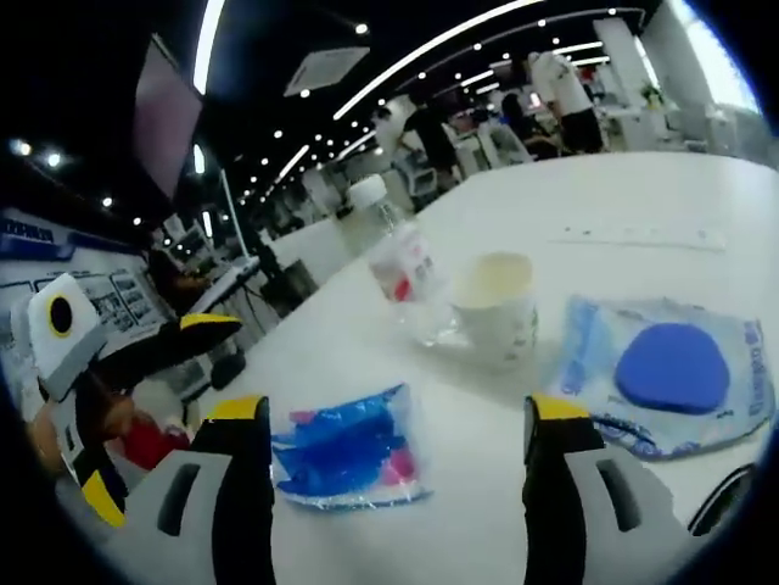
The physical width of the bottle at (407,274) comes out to 2.1in.
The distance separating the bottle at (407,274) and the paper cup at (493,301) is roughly 3.3in.
